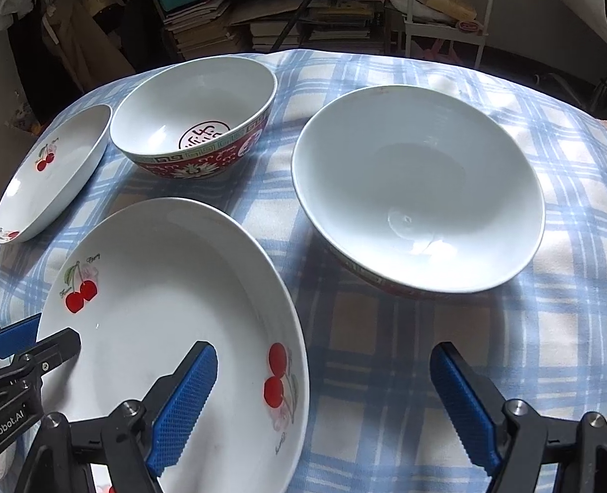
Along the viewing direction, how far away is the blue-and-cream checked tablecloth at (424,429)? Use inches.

4.3 inches

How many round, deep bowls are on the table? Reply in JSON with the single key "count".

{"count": 2}

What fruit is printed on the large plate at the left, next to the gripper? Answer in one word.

Cherries

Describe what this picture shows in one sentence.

A robot gripper with blue pads is over a table with a blue and white checked cloth, where white dishes, some decorated with red patterns, are set out.

